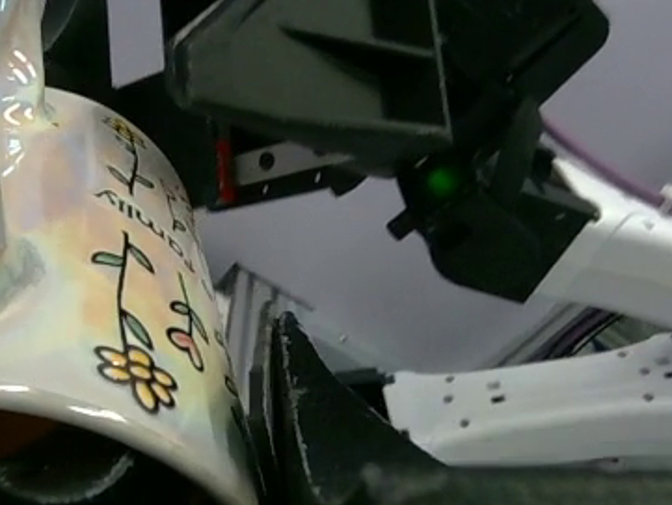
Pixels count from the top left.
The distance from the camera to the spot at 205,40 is 13.8 cm.
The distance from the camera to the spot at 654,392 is 43.4 cm.
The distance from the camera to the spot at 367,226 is 73.6 cm.
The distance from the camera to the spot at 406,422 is 44.2 cm.
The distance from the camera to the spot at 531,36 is 27.5 cm.
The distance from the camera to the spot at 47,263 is 9.3 cm.
